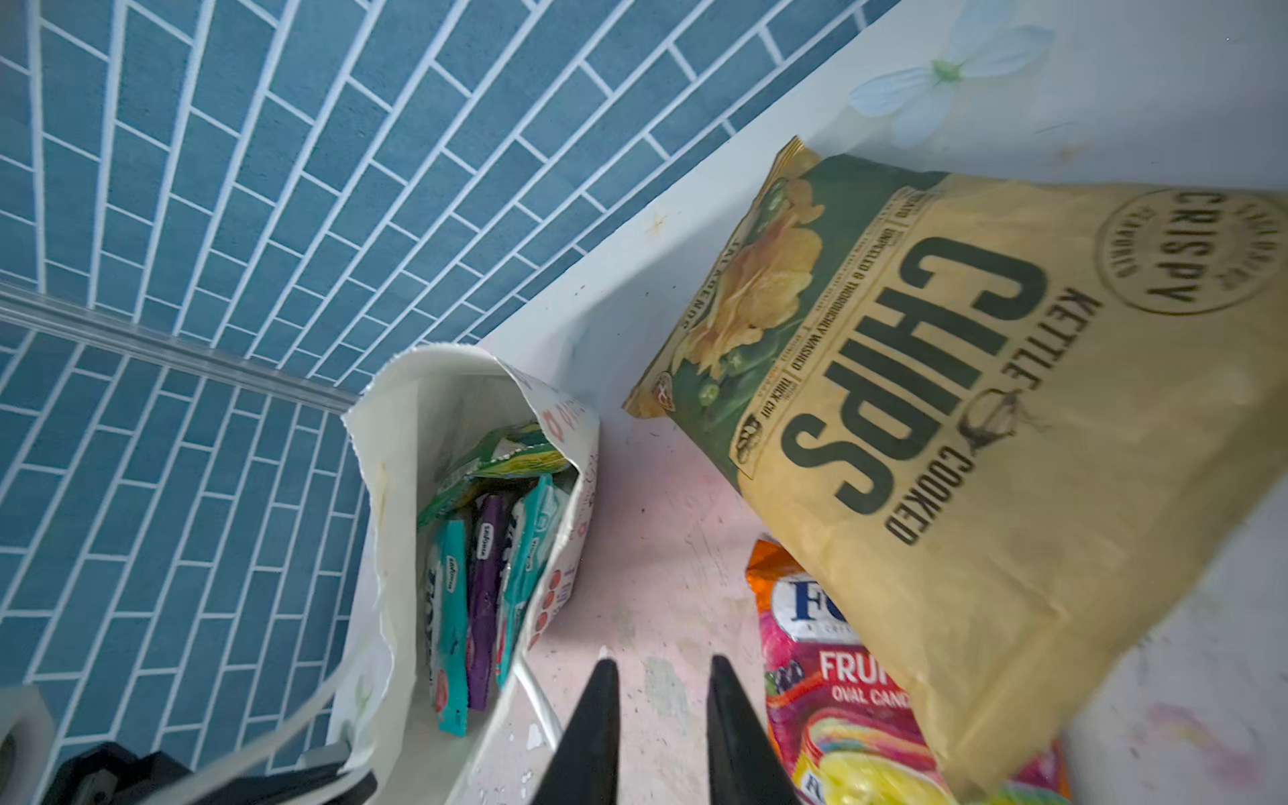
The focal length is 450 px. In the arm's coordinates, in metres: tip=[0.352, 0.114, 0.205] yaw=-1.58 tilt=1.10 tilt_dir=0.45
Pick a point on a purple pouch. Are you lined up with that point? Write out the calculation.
Purple pouch: pixel (494, 504)
Going straight down, the gripper lands at: (888, 667)
Offset right in the image ≈ -0.226 m
Offset up in the image ≈ 0.098 m
Image right, in the arm's axes = (cos(yaw), sin(yaw)) = (cos(-1.58), sin(-1.58)) = (-0.009, -1.000)
Image up, in the arm's axes = (-sin(yaw), cos(yaw)) = (1.000, -0.009)
Move = offset right × image right + offset up × image up = -0.226 × (-0.009, -1.000) + 0.098 × (1.000, -0.009) = (0.100, 0.225) m
Target = tip + move = (0.352, 0.114) + (0.100, 0.225) = (0.452, 0.339) m
Distance to move = √(0.100² + 0.225²) = 0.246 m
Lined up (within 0.02 m)? 0.246 ≥ 0.02, so no
